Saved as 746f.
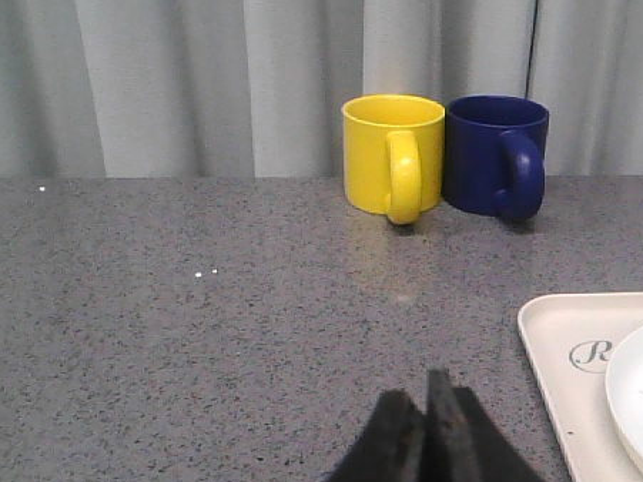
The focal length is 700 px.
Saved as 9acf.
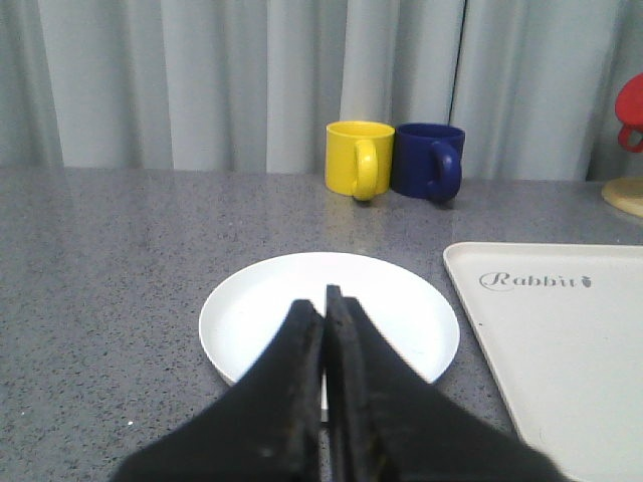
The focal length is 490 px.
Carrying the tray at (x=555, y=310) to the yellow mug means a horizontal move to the left in the frame.
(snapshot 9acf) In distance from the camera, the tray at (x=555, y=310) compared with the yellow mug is closer.
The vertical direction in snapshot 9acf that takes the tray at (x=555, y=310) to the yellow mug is up.
